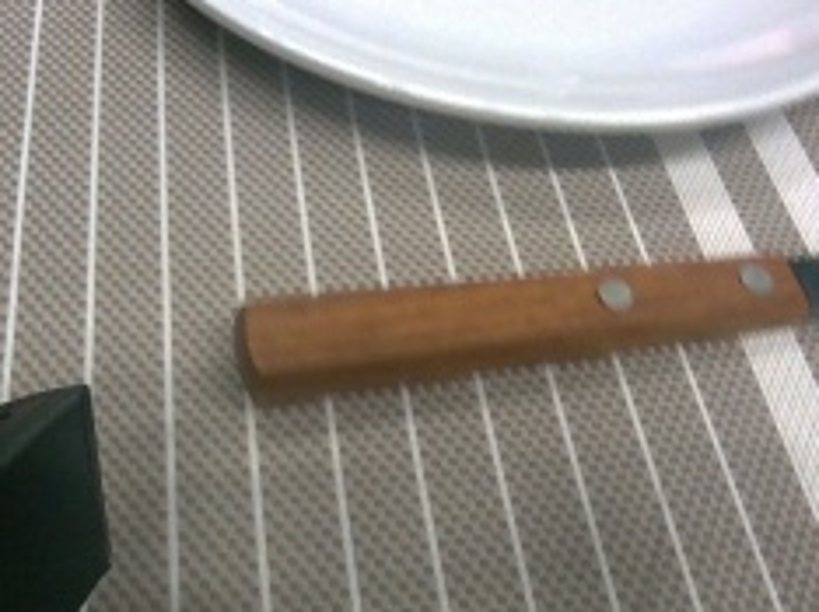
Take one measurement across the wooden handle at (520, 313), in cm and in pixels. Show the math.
Actual size ≈ 1.3 cm
Endpoints: (516, 282), (527, 362)
Size in pixels = √((527 - 516)² + (362 - 282)²) = 81 px
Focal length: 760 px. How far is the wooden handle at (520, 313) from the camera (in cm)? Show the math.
Depth = focal length · actual size / size in pixels = 760 · 1.3 / 81 = 12.2 cm
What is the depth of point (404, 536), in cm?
11.7
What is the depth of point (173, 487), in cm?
11.7
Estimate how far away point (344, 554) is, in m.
0.115
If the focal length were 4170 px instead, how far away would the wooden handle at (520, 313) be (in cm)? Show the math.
Depth = focal length · actual size / size in pixels = 4170 · 1.3 / 81 = 66.9 cm
